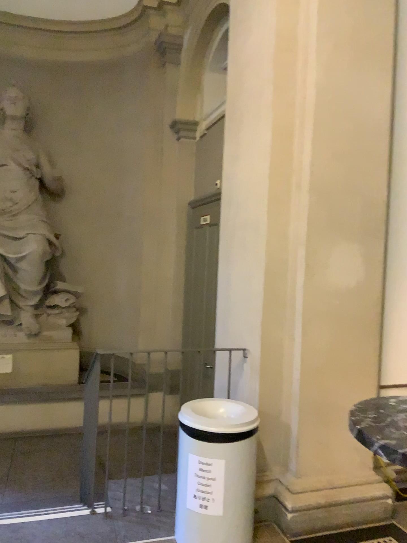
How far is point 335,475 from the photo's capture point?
2764mm

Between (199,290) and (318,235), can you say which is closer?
(318,235)

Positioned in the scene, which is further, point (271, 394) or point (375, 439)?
point (271, 394)

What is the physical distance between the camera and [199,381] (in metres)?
4.69

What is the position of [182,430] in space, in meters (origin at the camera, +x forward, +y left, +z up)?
(2.48, 0.11, -0.90)

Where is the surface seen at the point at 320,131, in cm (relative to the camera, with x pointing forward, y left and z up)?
(269, -70, 80)

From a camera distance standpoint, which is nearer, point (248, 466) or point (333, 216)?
point (248, 466)

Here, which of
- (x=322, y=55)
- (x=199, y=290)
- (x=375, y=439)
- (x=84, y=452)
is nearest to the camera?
(x=375, y=439)

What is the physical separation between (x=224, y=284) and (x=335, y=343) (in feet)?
3.18

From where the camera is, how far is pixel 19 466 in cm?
427

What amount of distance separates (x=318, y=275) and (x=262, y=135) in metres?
0.96

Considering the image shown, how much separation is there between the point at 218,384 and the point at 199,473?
96 cm

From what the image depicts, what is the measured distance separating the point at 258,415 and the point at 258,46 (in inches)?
95.8

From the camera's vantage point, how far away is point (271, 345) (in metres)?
2.86

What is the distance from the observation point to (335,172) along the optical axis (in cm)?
272

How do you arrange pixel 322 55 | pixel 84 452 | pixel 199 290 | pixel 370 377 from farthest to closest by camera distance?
1. pixel 199 290
2. pixel 84 452
3. pixel 370 377
4. pixel 322 55

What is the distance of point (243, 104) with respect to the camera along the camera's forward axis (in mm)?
3203

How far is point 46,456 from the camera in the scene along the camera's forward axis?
458 centimetres

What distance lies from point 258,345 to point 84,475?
1635mm

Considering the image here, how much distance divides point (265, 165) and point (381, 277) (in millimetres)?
1041

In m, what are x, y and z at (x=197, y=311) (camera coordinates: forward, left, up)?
(4.79, 0.06, -0.49)

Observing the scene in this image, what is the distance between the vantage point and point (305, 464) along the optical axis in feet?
8.91

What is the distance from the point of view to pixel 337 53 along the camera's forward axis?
2705 mm
